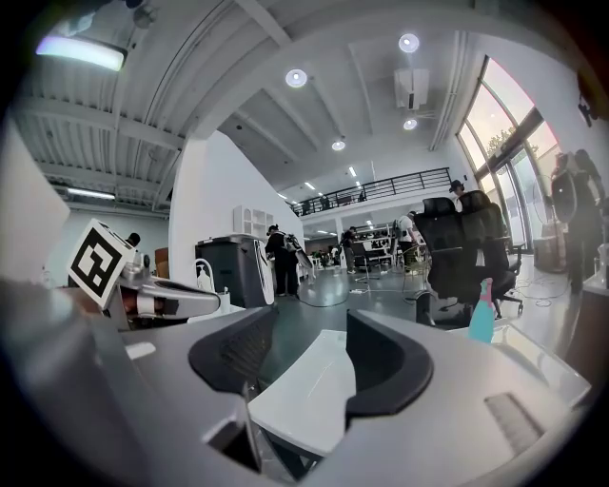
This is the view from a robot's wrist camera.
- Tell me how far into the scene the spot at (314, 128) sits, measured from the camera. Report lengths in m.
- The z-distance from the camera to the spot at (314, 128) is 5.18 m.
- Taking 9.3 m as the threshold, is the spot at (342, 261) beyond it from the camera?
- No
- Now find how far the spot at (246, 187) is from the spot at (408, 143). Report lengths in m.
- The straight-line distance between the spot at (408, 143) and the spot at (246, 187) is 6.61 m.
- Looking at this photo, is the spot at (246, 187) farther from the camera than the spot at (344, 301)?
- Yes
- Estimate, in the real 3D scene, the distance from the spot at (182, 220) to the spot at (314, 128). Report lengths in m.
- A straight line from the spot at (182, 220) to the spot at (314, 128) would be 6.25 m long.
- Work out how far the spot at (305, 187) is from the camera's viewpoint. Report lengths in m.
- The camera sees the spot at (305, 187) at a depth of 8.19 m.
